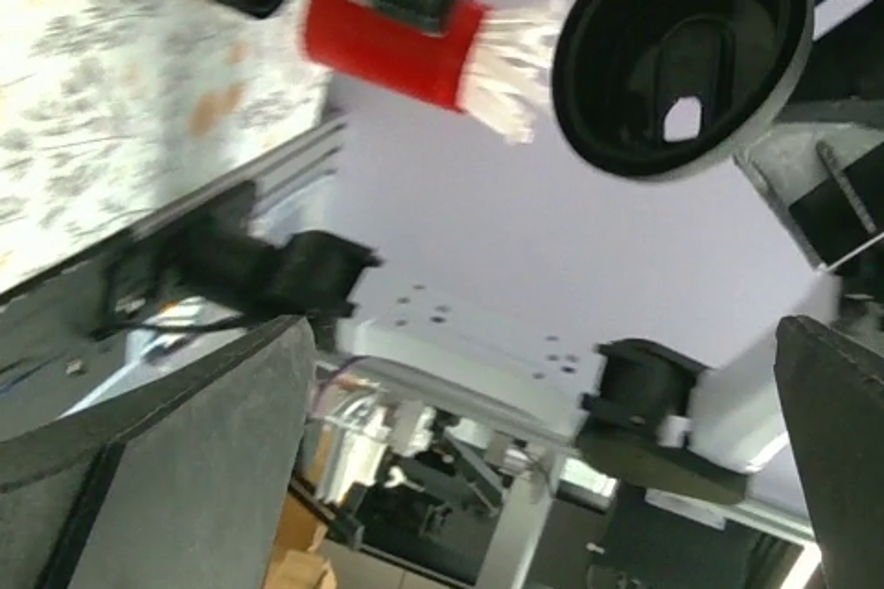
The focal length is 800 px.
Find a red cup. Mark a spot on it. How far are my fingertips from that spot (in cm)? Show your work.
Where the fingertips would meet: at (546, 318), depth: about 14.9 cm
Red cup: at (372, 48), depth: about 70.4 cm
Ahead = object depth - fingertip depth = 70.4 - 14.9 = 55.5 cm
Right of the fingertips: about -16.3 cm
Down from the fingertips: about -17.0 cm
Straight-line distance = sqrt(ahead^2 + right^2 + down^2) = sqrt(55.5^2 + (-16.3)^2 + (-17.0)^2) = 60.3 cm
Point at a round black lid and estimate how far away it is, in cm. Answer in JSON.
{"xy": [687, 34], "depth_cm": 26.4}
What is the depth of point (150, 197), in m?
0.559
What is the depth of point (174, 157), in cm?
56.9
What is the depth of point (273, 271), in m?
0.604
